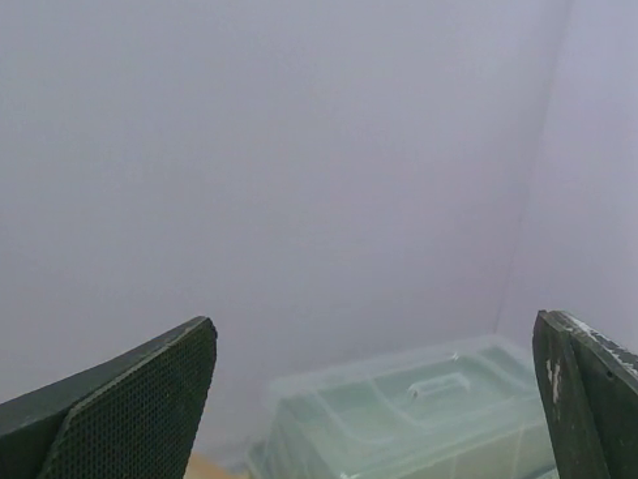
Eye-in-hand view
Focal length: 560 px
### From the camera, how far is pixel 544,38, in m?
About 0.90 m.

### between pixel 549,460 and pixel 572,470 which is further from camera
I'd go with pixel 549,460.

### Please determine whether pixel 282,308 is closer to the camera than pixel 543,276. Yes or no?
Yes

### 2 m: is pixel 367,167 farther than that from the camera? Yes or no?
No

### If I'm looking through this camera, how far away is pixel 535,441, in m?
It's about 0.68 m away.

